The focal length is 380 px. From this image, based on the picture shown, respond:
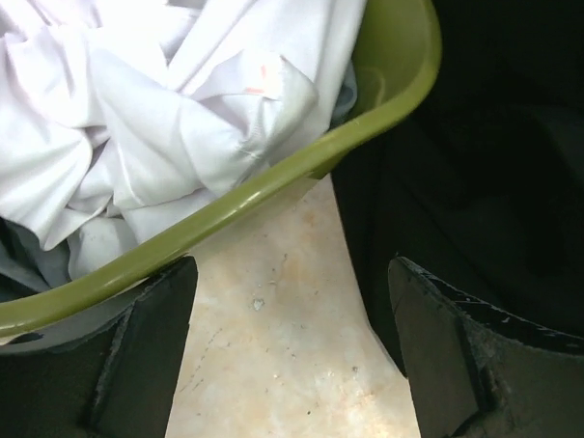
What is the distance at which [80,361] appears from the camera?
0.222ft

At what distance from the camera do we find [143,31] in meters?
0.192

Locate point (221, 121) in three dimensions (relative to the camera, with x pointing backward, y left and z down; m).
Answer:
(-0.140, 0.026, -0.037)

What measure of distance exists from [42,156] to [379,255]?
232 mm

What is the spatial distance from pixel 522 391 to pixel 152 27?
0.713 ft

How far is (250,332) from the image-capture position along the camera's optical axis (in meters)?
0.279

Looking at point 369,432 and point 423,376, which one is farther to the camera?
point 369,432

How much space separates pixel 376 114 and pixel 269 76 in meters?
0.046

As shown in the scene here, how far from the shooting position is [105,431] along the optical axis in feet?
0.255

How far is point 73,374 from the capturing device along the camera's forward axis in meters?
0.066

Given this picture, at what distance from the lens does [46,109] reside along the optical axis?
0.167 meters

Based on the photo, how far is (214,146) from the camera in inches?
5.46

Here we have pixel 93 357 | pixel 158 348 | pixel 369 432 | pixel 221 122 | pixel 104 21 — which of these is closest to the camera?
pixel 93 357

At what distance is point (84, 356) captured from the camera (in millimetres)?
69

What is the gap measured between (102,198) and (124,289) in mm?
83

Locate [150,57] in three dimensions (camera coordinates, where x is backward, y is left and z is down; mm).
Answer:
(-185, 70, -80)

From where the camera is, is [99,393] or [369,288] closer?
[99,393]

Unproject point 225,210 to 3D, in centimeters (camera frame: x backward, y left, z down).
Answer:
(-12.4, 2.2, -0.3)

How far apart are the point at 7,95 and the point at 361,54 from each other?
0.195 metres

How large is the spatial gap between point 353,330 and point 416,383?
19.2cm

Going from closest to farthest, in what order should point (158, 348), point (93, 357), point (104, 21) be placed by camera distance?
1. point (93, 357)
2. point (158, 348)
3. point (104, 21)

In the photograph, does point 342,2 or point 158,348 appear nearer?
point 158,348

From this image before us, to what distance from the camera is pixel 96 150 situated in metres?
0.177
